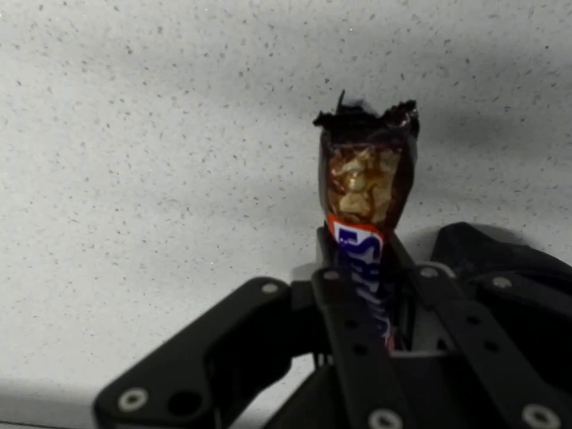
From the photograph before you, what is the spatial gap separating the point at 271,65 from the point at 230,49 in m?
0.022

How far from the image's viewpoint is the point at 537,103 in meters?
0.237

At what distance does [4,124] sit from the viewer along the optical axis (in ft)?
0.808

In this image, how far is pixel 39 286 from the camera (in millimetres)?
327

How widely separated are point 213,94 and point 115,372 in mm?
285

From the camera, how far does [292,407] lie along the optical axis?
8.2cm

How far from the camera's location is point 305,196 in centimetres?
27.5

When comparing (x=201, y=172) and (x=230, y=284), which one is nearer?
(x=201, y=172)

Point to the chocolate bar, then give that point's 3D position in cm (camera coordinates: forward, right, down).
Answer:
(367,182), at (14.1, 2.6, -1.1)

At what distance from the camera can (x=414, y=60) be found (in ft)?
0.733

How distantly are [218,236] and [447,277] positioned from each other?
193 mm

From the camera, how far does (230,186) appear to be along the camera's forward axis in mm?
271

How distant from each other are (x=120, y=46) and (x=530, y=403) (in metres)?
0.225

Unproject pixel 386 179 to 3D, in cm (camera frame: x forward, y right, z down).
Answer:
(14.1, 3.2, -1.1)

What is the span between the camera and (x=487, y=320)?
98 millimetres

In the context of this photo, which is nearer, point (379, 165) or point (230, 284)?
point (379, 165)

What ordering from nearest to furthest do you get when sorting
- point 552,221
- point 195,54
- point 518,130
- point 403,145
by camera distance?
point 403,145 < point 195,54 < point 518,130 < point 552,221

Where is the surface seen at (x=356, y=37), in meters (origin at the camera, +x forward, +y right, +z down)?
(0.217, 0.035, -0.088)
